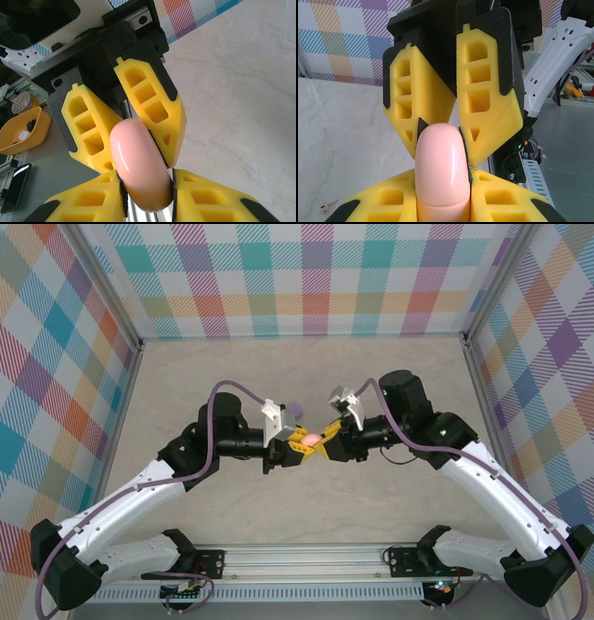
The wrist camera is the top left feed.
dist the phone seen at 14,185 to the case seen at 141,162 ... 727 millimeters
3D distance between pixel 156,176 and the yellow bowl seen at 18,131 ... 909 millimeters
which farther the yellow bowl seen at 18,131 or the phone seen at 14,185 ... The yellow bowl
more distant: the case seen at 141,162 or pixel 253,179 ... Pixel 253,179
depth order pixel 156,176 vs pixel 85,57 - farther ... Pixel 85,57
